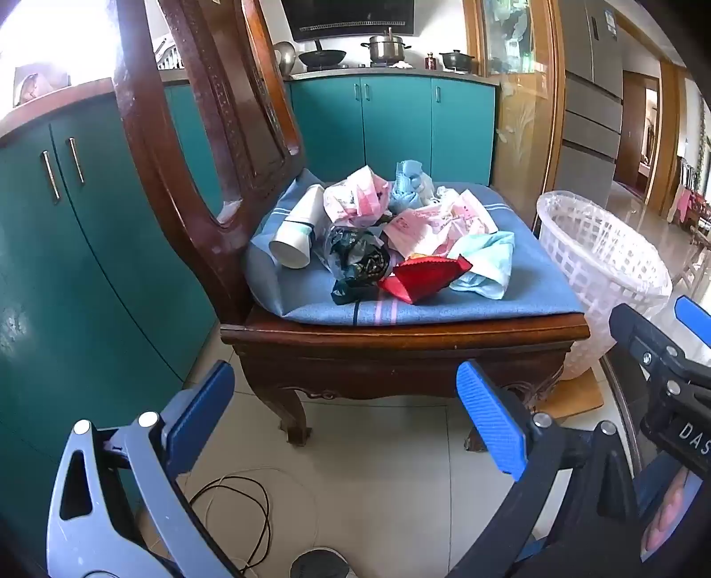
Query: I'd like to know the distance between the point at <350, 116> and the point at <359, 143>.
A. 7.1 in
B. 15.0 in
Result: A
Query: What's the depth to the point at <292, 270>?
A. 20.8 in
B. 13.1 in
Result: B
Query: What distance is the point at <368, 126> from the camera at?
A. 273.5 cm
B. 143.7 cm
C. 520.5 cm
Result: B
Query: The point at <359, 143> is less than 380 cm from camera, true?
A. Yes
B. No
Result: A
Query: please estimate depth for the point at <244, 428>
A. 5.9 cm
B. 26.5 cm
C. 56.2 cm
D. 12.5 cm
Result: C
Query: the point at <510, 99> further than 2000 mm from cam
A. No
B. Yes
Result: A
